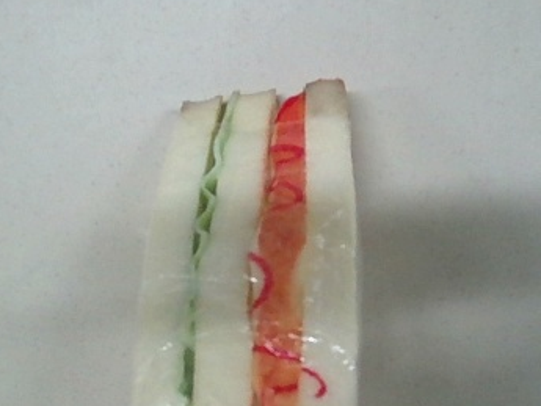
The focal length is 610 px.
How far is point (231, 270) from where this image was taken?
129 millimetres

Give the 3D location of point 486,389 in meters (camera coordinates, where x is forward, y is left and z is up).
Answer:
(0.189, -0.070, -0.061)

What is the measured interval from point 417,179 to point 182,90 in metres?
0.075

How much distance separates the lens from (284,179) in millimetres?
141

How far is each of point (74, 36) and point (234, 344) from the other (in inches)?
4.45

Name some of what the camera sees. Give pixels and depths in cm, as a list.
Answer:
- sandwich [251, 366]: 11.8 cm

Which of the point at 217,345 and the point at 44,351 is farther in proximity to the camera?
the point at 44,351

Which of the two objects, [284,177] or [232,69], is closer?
[284,177]

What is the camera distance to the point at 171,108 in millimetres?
187

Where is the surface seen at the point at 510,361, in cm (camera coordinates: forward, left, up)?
(18.8, -7.7, -5.1)

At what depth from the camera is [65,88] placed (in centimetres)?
18.9

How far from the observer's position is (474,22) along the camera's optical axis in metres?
0.179

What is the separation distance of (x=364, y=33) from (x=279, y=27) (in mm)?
25

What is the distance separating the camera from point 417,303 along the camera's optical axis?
0.617 ft

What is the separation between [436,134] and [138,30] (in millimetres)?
92

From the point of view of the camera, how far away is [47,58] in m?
0.188

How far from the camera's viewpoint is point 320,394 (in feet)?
0.375
